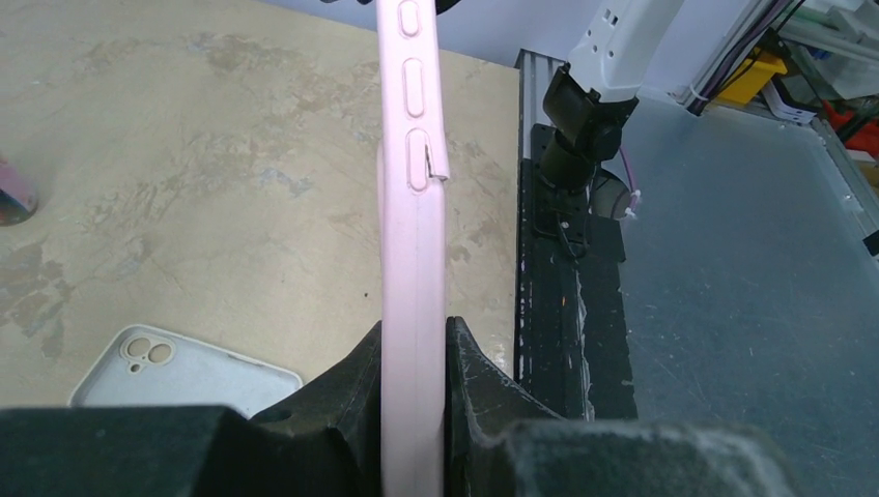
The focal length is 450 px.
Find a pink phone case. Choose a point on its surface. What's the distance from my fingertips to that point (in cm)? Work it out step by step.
Where the fingertips would meet: at (422, 328), depth ≈ 14.8 cm
Pink phone case: at (413, 161), depth ≈ 8.2 cm
Ahead = object depth - fingertip depth = 8.2 - 14.8 = -6.6 cm
Right of the fingertips ≈ 0.2 cm
Down from the fingertips ≈ -4.2 cm
Distance = sqrt(ahead^2 + right^2 + down^2) = sqrt((-6.6)^2 + 0.2^2 + (-4.2)^2) = 7.8 cm
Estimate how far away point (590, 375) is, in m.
0.413
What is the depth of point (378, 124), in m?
0.567
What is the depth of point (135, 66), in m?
0.535
